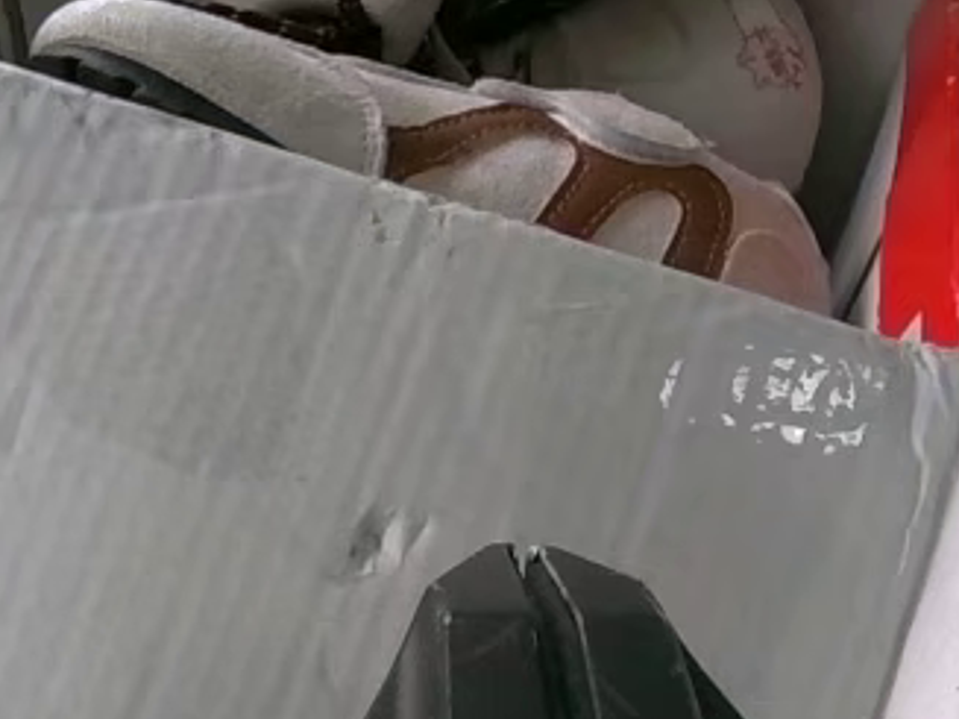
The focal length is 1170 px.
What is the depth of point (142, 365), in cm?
13.3
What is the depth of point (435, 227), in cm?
13.4
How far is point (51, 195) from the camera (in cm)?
13.7
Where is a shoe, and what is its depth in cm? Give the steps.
Location: (593, 168)
Edge pixels: (65, 6), (809, 233)
Apparent span = √((809 - 65)² + (233 - 6)²) = 778 px
True span ≈ 11.8 cm
Distance from the camera = focal length × true span / apparent span = 1170 × 11.8 / 778 = 17.7 cm
